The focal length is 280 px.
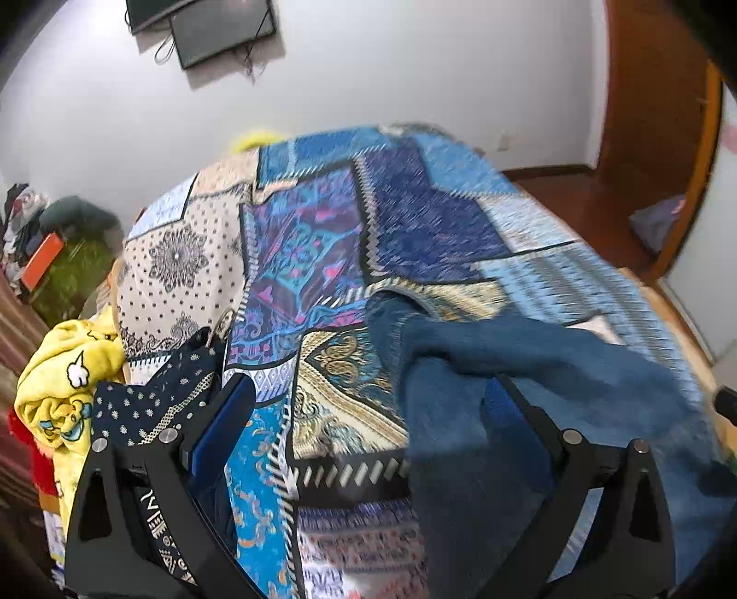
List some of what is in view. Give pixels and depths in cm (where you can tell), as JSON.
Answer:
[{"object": "blue denim garment", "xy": [543, 391]}, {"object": "patchwork bedspread", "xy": [313, 249], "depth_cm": 33.4}, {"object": "dark dotted cloth", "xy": [156, 401], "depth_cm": 24.4}]

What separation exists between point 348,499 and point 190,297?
329 millimetres

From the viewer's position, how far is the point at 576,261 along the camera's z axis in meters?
0.303

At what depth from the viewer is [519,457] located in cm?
6.9

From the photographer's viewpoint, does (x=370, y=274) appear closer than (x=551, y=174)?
Yes

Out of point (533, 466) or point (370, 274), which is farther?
point (370, 274)

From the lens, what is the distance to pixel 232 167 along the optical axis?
0.444 m

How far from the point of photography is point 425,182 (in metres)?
0.400

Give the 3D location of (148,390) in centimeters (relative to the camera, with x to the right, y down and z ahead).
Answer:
(-27.5, 11.6, 25.9)

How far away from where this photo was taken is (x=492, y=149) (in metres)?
1.293

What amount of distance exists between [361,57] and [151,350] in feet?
3.976

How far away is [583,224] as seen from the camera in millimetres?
1114

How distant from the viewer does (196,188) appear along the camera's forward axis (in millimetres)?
405

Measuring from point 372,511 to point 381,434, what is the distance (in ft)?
0.181

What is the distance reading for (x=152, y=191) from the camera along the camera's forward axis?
3.195ft

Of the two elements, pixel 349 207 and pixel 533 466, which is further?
pixel 349 207

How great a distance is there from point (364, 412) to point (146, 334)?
33.6cm

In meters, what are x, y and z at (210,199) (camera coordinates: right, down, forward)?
(-0.254, -0.157, 0.386)
